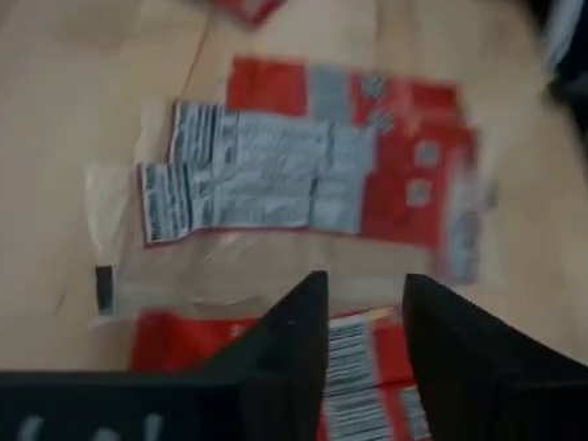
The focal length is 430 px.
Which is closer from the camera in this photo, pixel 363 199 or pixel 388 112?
pixel 363 199

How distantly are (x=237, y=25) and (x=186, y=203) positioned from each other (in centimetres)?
19.2

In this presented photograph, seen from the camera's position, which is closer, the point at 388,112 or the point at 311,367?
the point at 311,367

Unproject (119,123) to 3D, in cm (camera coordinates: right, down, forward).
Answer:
(-10.1, -5.7, 25.8)

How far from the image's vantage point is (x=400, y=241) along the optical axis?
0.213 metres

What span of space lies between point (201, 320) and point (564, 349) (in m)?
0.216

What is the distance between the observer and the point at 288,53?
1.067 feet

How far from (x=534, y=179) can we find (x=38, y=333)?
1.093 ft

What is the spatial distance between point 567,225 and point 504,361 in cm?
29.7

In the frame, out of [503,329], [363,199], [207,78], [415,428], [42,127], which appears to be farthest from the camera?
[207,78]

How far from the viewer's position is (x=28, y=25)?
28.0cm

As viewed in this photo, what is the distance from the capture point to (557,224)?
0.299m

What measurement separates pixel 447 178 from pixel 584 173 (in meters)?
0.184

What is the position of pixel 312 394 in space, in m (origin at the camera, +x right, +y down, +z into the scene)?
(0.003, 0.031, 0.076)

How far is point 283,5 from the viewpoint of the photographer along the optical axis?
0.353m

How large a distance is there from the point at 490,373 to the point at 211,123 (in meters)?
0.189

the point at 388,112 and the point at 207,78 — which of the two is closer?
the point at 388,112

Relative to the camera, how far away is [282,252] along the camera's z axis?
201 mm

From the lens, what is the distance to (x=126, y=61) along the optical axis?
28.4 centimetres

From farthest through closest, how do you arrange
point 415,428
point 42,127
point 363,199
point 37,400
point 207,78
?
point 207,78 → point 42,127 → point 363,199 → point 415,428 → point 37,400

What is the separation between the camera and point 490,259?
0.877 feet

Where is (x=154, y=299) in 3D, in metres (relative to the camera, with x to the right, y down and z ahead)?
(-0.061, 0.035, 0.194)

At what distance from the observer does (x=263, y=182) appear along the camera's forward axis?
0.209 meters
